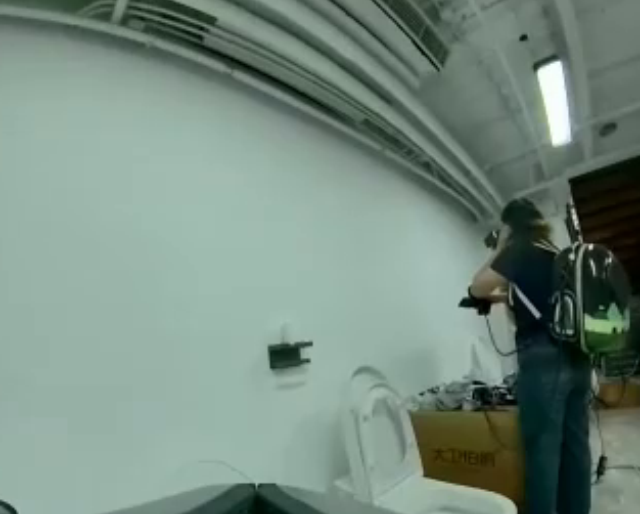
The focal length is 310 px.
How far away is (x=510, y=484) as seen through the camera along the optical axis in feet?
3.759

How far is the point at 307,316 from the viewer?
55.83 inches

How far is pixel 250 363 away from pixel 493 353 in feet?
9.787

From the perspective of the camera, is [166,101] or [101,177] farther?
[166,101]

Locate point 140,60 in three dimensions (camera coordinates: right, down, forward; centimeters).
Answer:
(-79.5, -98.7, 126.3)

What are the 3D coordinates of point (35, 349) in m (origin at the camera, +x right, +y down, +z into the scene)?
(-0.787, 0.220, 0.613)

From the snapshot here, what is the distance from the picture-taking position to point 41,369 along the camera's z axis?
60.4 centimetres

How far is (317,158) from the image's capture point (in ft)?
6.416

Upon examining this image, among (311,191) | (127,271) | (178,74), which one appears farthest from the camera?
(311,191)

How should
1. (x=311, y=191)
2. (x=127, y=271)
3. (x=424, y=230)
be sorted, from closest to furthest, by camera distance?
(x=127, y=271) → (x=311, y=191) → (x=424, y=230)

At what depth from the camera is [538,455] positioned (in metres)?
1.052

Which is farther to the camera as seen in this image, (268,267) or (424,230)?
(424,230)

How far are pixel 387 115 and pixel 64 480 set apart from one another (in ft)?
8.386

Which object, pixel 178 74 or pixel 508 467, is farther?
pixel 178 74

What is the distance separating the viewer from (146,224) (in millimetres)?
1011

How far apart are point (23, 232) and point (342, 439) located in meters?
1.535

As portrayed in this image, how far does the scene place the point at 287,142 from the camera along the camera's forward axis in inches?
70.65

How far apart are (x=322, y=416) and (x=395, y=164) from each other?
2.311 meters

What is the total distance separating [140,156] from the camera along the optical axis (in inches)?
42.87

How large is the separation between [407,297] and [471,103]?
186.8cm

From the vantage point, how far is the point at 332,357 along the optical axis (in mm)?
1441

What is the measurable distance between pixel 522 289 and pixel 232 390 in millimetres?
1266

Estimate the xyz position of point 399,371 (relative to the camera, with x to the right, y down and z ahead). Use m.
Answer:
(0.512, 0.686, 1.828)
